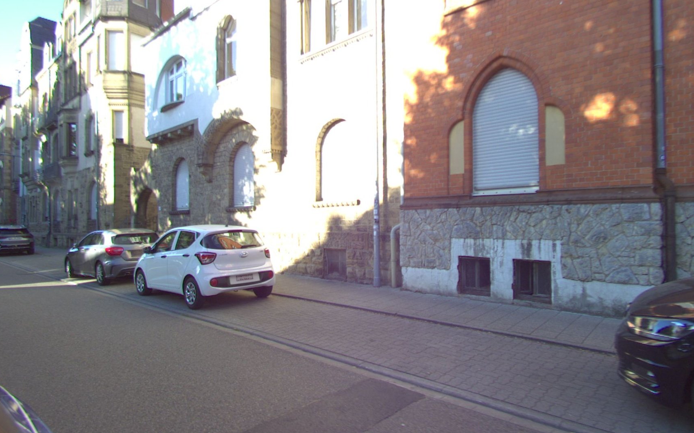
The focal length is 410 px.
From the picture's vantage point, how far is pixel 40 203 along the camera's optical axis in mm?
30585

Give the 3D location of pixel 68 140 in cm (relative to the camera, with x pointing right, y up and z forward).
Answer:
(-1683, 447, 2460)

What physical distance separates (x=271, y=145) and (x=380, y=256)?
15.0 ft

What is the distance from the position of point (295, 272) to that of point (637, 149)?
8.00 metres

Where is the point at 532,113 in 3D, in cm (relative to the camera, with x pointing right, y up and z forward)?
(316, 171, 692)

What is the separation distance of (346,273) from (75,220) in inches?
887

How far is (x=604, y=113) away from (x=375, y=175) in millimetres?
4369

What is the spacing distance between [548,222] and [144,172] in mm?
16737

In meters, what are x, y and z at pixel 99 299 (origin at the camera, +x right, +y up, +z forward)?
(-5.29, -1.72, 8.68)

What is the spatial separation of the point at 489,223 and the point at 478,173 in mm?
1008

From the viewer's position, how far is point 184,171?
52.0 feet

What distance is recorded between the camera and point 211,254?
7212 mm

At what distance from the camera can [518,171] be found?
280 inches

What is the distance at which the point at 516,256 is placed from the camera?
269 inches

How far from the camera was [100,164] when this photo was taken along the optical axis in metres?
21.7

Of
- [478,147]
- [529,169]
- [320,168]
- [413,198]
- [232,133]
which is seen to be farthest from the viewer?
[232,133]

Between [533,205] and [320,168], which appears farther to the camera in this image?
[320,168]

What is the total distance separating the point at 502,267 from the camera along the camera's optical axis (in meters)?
6.98

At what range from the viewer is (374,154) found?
8935 millimetres

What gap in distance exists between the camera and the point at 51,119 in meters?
27.1

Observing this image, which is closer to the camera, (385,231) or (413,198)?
(413,198)

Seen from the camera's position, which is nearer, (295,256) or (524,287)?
(524,287)

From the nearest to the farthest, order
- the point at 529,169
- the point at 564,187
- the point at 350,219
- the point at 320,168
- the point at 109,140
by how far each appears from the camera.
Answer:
the point at 564,187 → the point at 529,169 → the point at 350,219 → the point at 320,168 → the point at 109,140
